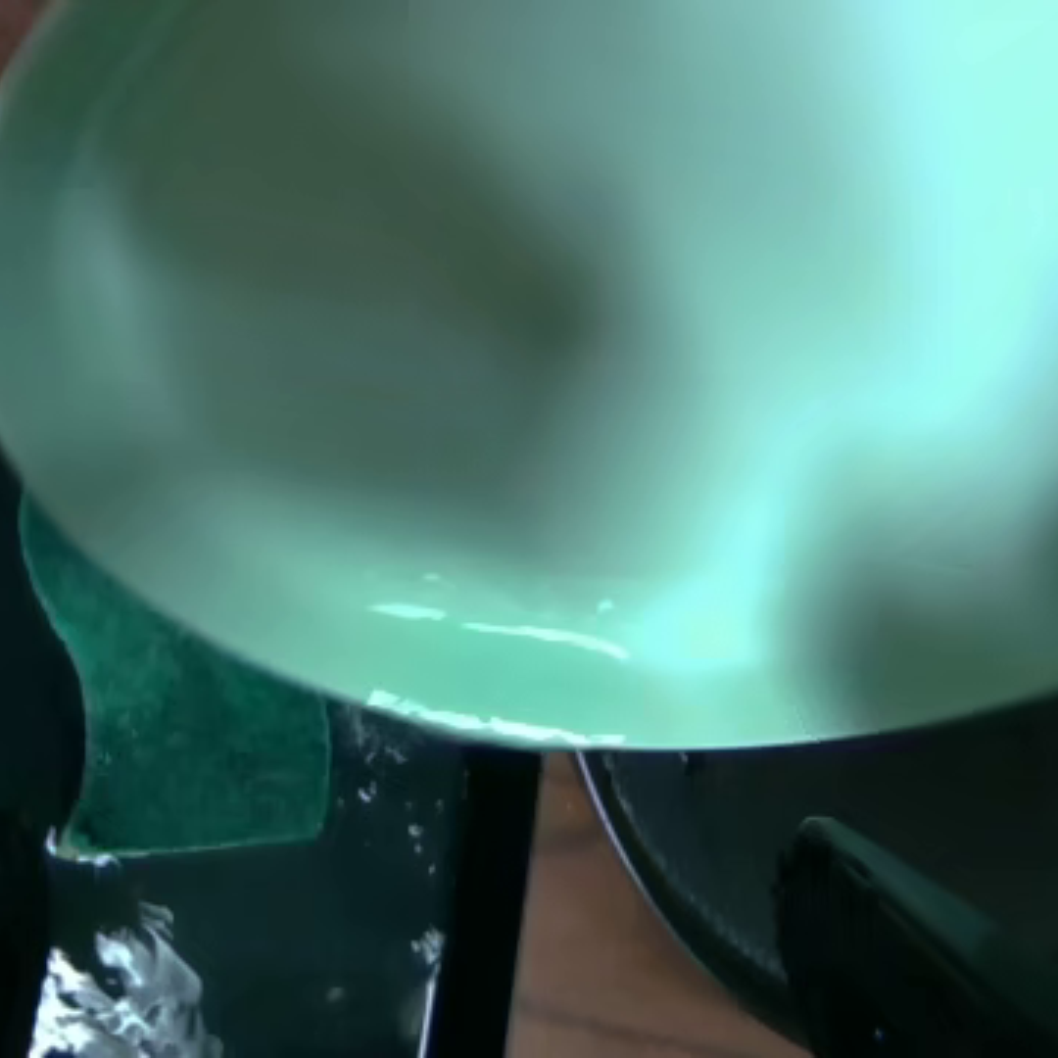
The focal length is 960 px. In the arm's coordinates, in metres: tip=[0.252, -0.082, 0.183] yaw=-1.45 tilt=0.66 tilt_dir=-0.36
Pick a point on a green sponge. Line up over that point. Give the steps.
Green sponge: pixel (210, 736)
Going straight down, the gripper lands at: (200, 724)
Gap right in the picture ≈ 0.004 m
Gap up in the picture ≈ -0.003 m
Picture right, in the arm's axes = (cos(yaw), sin(yaw)) = (cos(-1.45), sin(-1.45)) = (0.121, -0.993)
Picture up, in the arm's axes = (-sin(yaw), cos(yaw)) = (0.993, 0.121)
Move = gap right × picture right + gap up × picture up = 0.004 × (0.121, -0.993) + (-0.003) × (0.993, 0.121) = (-0.002, -0.004) m
New position = tip + move = (0.252, -0.082) + (-0.002, -0.004) = (0.250, -0.086) m
Distance to move = √((-0.002)² + (-0.004)²) = 0.004 m
Already lined up (within 0.02 m)? 0.004 < 0.02, so yes
